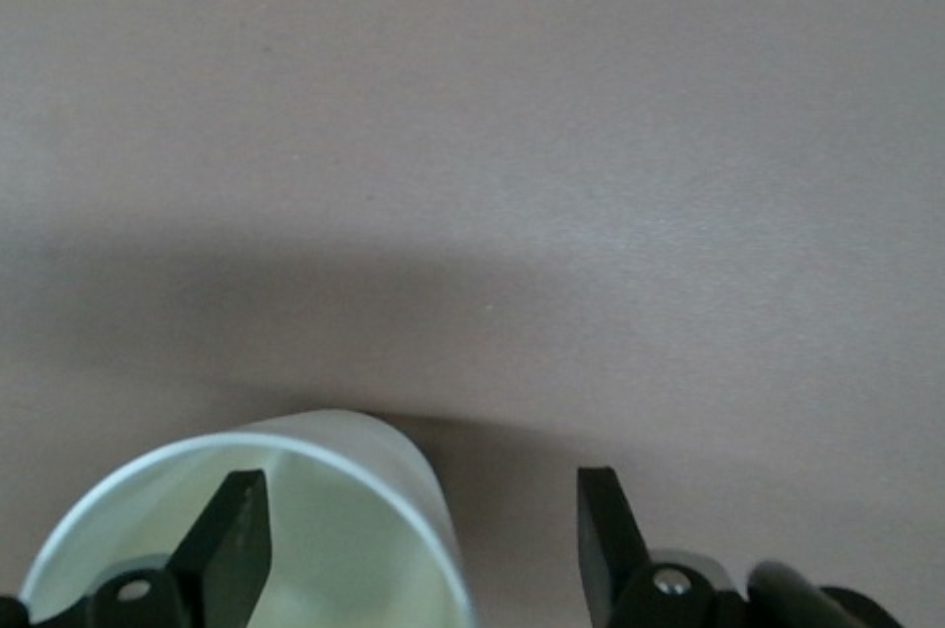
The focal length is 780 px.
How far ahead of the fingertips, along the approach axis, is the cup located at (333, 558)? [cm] 3.1cm more.
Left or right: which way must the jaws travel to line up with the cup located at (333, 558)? That's left.
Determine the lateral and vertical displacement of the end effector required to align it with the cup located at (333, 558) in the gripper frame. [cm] You'd move 2.1cm left and 3.1cm down.
